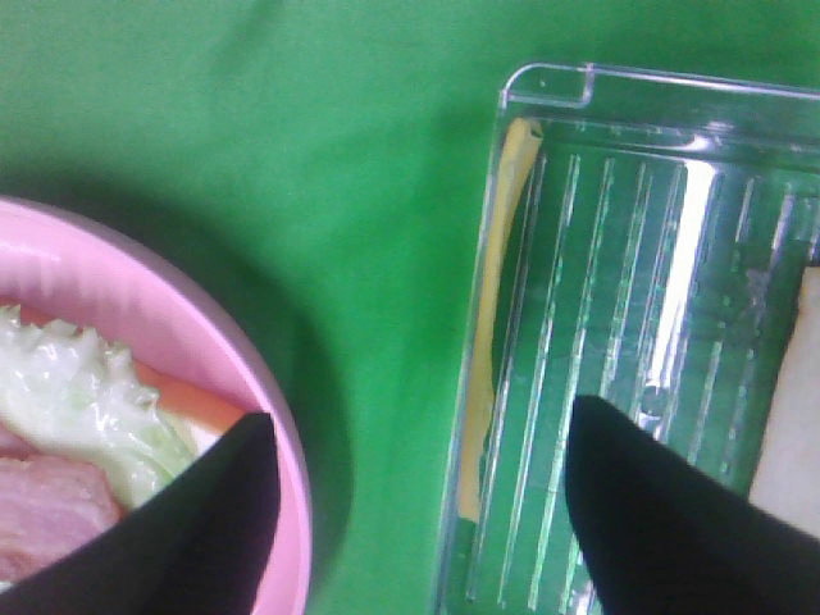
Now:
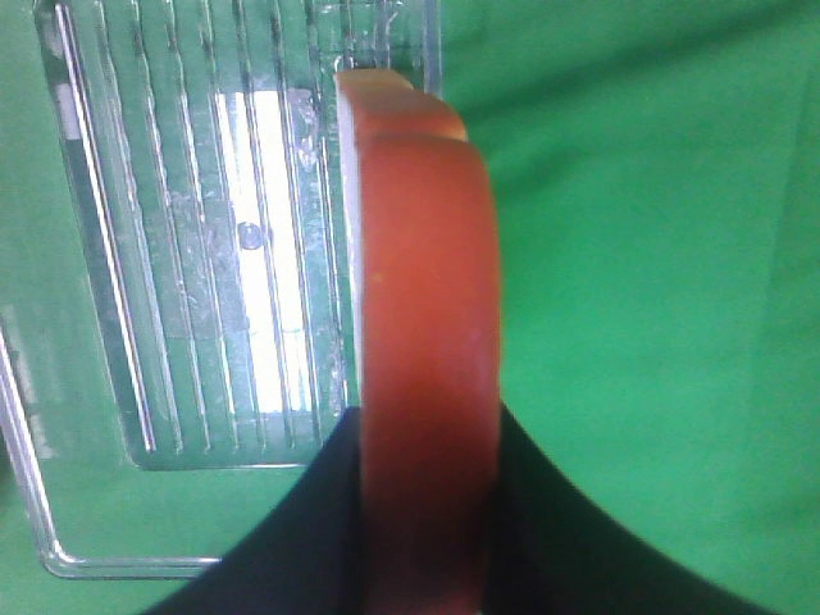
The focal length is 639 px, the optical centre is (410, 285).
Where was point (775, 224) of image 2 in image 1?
out of view
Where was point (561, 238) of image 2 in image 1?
out of view
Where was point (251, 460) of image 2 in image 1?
out of view
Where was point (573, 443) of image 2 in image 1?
out of view
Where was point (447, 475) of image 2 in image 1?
moved
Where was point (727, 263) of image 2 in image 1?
out of view
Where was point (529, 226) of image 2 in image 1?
out of view
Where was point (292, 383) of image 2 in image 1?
hidden
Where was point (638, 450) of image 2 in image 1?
out of view
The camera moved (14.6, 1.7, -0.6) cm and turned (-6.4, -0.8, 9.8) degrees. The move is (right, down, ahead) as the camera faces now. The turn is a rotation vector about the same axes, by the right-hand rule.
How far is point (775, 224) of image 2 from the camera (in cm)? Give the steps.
In image 1: out of view, so can't triangulate
Depth by eye ≈ 21.8 cm
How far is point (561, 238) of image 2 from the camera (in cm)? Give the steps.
In image 1: out of view, so can't triangulate
Depth by eye ≈ 22.2 cm
